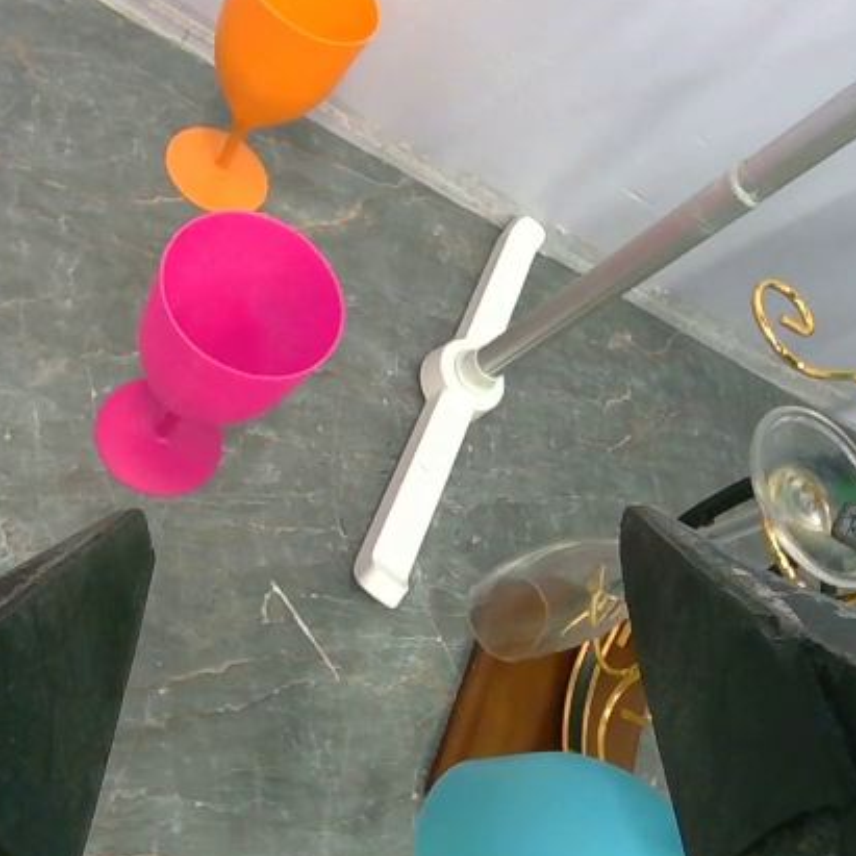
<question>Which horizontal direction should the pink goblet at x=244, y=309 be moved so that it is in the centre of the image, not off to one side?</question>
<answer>Right.</answer>
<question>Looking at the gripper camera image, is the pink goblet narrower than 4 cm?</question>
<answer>No.</answer>
